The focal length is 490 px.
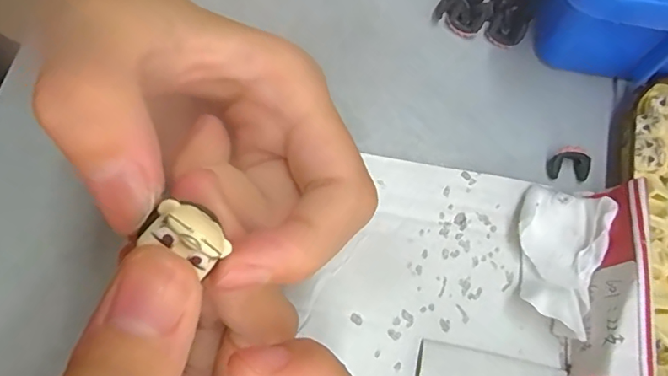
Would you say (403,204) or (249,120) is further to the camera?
(403,204)

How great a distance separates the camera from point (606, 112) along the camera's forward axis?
0.214 m

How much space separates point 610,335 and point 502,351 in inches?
1.42

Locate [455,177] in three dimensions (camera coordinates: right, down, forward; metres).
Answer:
(0.050, -0.004, 0.201)

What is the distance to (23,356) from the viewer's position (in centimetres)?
17.8

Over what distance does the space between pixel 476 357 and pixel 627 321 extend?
5.1 cm

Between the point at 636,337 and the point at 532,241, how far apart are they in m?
0.045

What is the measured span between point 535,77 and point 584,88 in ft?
0.072

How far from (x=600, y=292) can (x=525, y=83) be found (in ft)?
0.315

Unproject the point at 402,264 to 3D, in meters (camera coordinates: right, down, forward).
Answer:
(0.027, 0.030, 0.190)

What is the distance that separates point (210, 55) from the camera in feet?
0.408

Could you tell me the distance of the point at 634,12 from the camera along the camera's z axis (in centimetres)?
16.4

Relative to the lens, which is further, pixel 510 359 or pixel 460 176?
pixel 460 176

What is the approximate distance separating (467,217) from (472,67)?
0.073 metres

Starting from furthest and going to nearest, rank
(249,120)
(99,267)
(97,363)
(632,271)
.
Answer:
1. (99,267)
2. (632,271)
3. (249,120)
4. (97,363)

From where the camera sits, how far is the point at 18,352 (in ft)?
0.584

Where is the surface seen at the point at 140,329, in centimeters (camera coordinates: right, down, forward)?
(-3.3, 2.4, 8.3)

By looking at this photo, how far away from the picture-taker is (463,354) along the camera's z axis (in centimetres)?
17.6

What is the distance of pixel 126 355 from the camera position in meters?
0.082

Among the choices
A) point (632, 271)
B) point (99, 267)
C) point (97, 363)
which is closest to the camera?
point (97, 363)

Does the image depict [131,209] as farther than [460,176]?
No

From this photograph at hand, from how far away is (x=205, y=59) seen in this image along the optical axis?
12.4cm

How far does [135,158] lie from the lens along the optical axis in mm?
93
